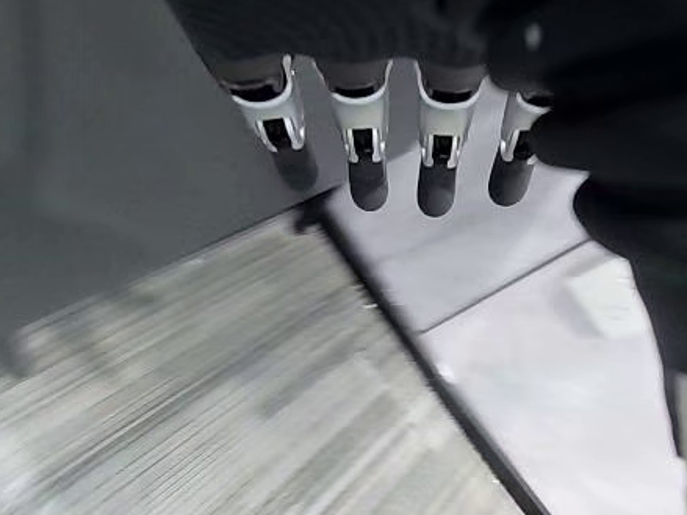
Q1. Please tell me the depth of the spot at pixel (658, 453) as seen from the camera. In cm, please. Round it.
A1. 51 cm

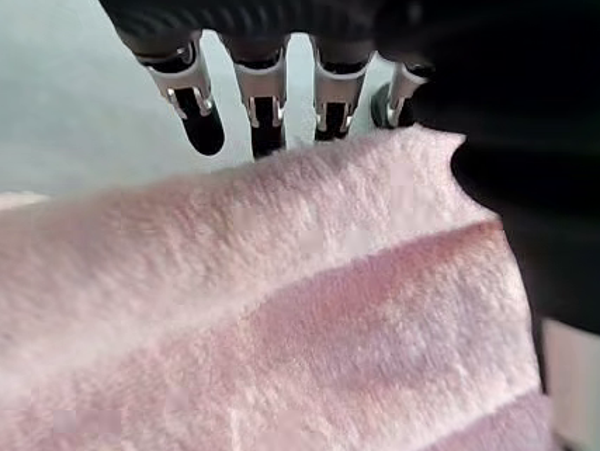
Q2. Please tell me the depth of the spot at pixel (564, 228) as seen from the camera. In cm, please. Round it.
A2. 5 cm

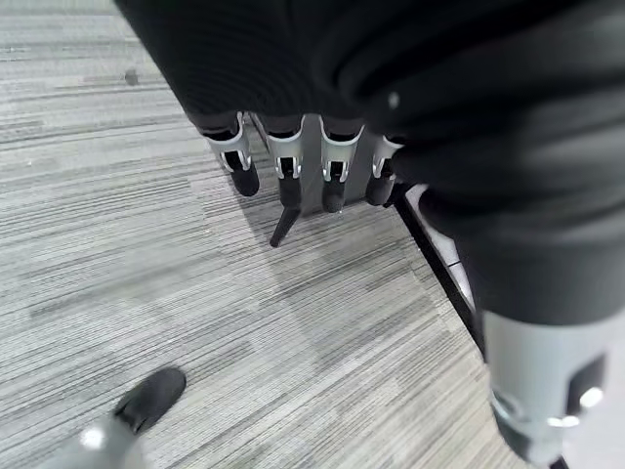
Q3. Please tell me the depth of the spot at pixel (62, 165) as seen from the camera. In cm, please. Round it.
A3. 58 cm

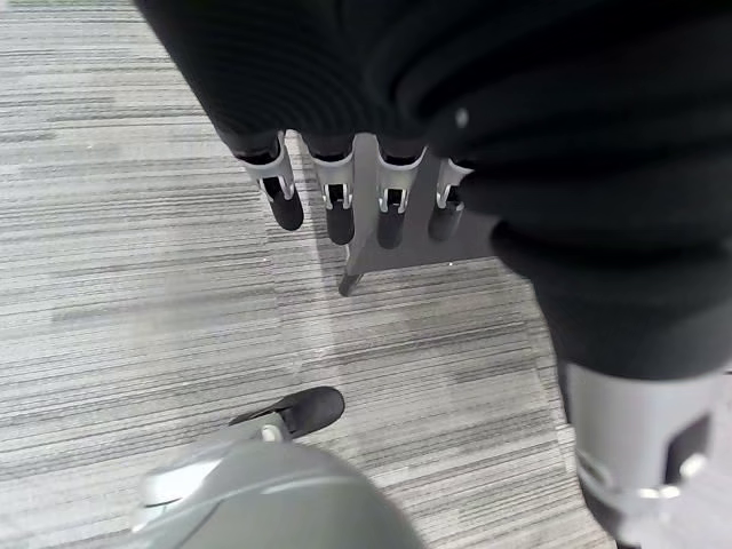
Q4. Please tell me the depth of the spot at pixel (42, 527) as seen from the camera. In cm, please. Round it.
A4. 48 cm

